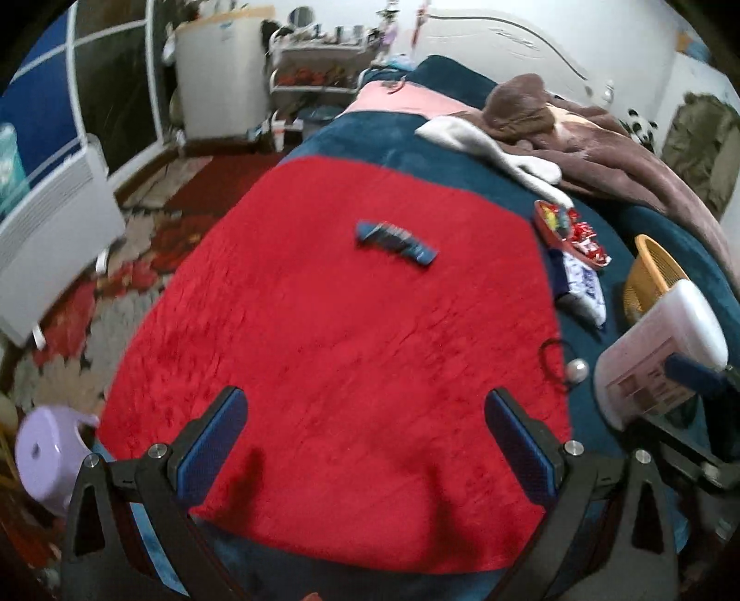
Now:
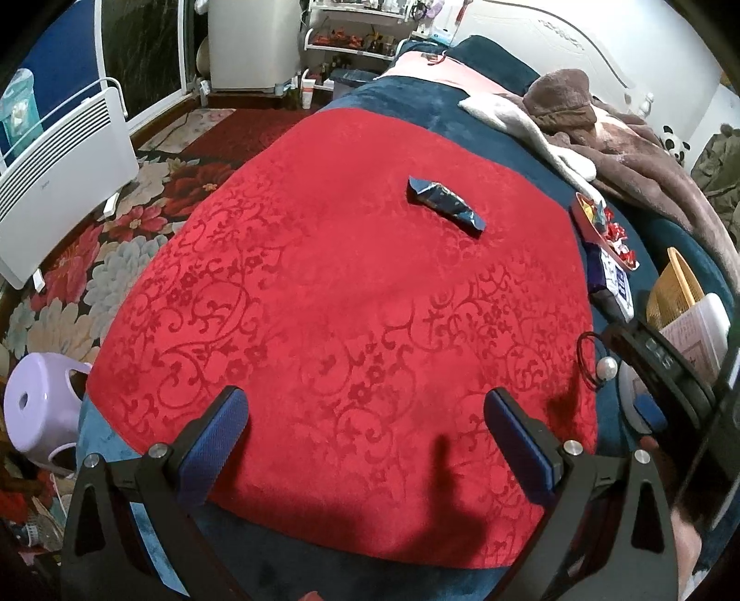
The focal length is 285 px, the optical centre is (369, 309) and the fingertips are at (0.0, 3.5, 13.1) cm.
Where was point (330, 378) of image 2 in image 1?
[292, 415]
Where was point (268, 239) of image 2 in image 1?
[234, 300]
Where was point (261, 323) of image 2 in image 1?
[232, 372]
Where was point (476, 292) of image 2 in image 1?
[423, 323]
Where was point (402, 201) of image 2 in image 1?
[352, 248]
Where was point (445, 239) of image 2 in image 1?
[393, 277]
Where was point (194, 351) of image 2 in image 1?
[182, 398]
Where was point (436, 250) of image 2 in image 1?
[384, 289]
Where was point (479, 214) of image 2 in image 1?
[429, 246]
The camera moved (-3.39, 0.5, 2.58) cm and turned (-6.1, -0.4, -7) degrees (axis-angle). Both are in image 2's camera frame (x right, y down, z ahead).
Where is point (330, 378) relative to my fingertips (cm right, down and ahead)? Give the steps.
Match in image 1: (292, 415)
Lens distortion: too large to triangulate
Depth ≈ 14.7 cm
Right of the camera ≈ -2.1 cm
Down from the camera ≈ 3.7 cm
Offset = (right, down, depth) − fingertips = (-2.1, 3.7, 14.7) − (0.0, 3.5, 13.1) = (-2.1, 0.2, 1.6) cm
If I closed now, would that point be between the fingertips? no
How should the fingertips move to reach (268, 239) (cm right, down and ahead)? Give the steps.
Match in image 1: (234, 300)
Lens distortion: too large to triangulate
Depth ≈ 18.7 cm
Right of the camera ≈ -7.1 cm
Down from the camera ≈ -4.9 cm
Offset = (right, down, depth) − fingertips = (-7.1, -4.9, 18.7) − (0.0, 3.5, 13.1) = (-7.1, -8.4, 5.6) cm
If I closed now, would that point be between the fingertips? no
